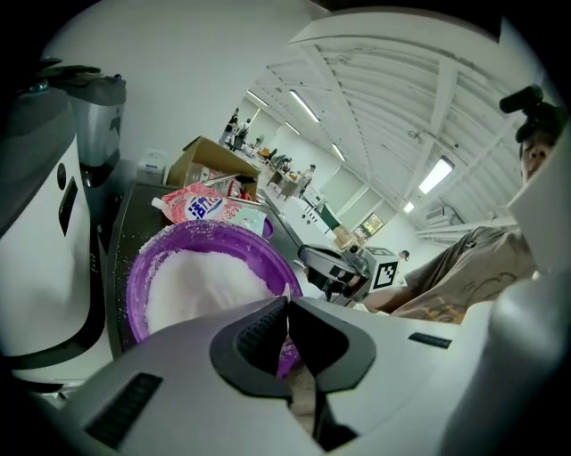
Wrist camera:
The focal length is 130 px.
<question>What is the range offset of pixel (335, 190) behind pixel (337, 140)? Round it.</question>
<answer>~1.3 metres</answer>
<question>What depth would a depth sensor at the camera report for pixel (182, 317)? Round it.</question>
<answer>~0.1 metres</answer>
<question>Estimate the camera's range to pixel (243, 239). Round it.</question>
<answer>~0.2 metres</answer>
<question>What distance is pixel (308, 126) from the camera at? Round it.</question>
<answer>~4.0 metres</answer>
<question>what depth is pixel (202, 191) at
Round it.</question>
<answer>~0.4 metres</answer>
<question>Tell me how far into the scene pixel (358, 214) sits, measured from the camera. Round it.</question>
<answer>~4.7 metres</answer>
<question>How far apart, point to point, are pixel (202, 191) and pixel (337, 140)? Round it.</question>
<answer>~5.0 metres</answer>
